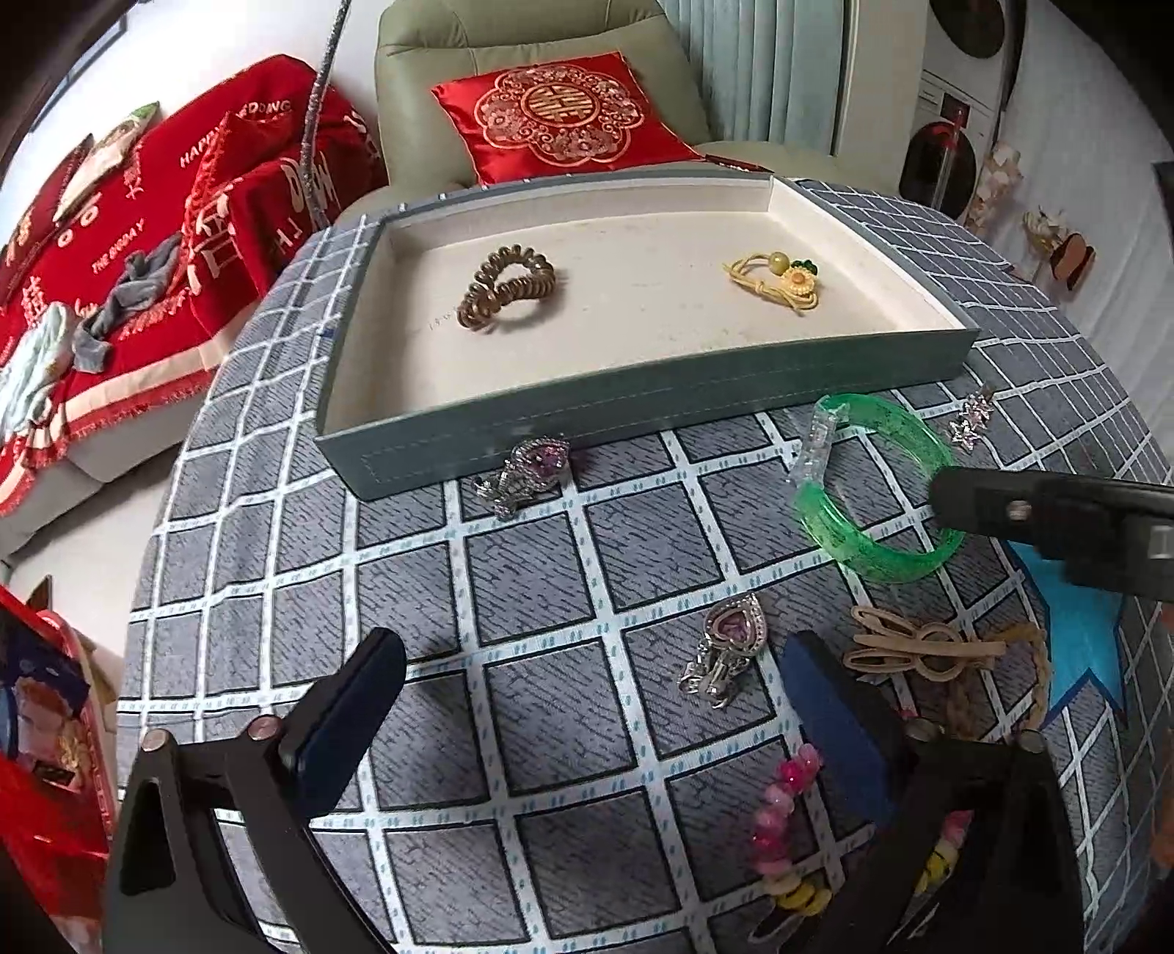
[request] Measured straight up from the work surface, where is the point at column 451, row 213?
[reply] 26 mm.
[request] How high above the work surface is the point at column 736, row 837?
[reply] 0 mm.
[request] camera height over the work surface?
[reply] 122 mm.
